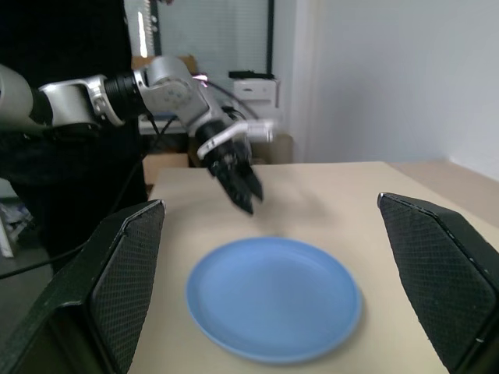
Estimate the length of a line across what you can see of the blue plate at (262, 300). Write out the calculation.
Physical span ≈ 18.0 cm
Endpoints: (186, 300), (362, 300)
Apparent span = 362 − 186 = 176 px
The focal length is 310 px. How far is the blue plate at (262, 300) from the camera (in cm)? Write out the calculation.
Depth = focal length × physical span / apparent span = 310 × 18.0 / 176 = 31.7 cm
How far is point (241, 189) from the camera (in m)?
0.417
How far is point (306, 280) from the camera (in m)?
0.362
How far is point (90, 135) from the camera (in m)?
0.390
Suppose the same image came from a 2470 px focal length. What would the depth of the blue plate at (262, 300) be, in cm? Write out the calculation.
Depth = focal length × physical span / apparent span = 2470 × 18.0 / 176 = 252.6 cm
